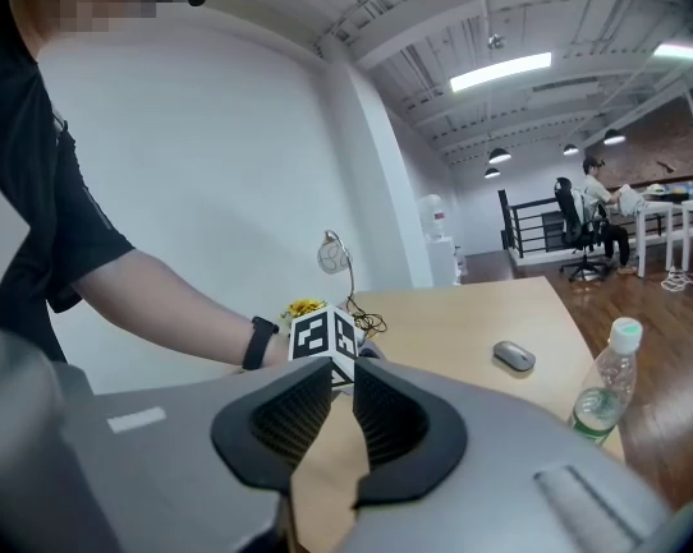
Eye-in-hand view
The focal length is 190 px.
checking depth order, the spot at pixel (289, 263) or the spot at pixel (474, 252) nearer the camera? Reply in plain English.
Going with the spot at pixel (289, 263).

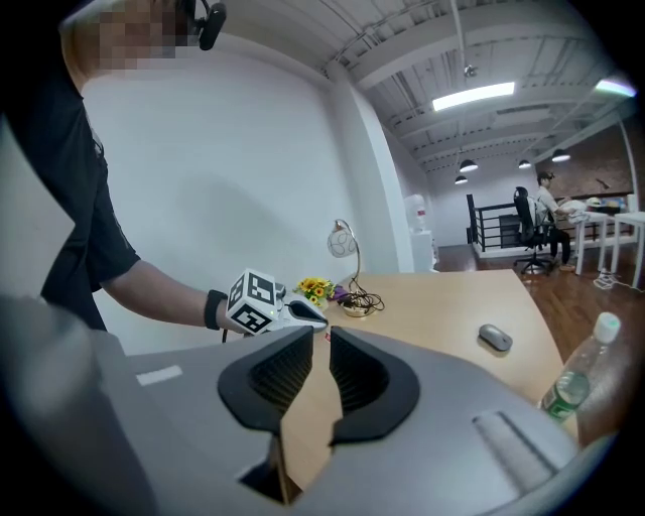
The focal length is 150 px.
checking depth order, the spot at pixel (358, 215) or the spot at pixel (363, 277) nearer the camera? Reply in plain English.
Going with the spot at pixel (363, 277).

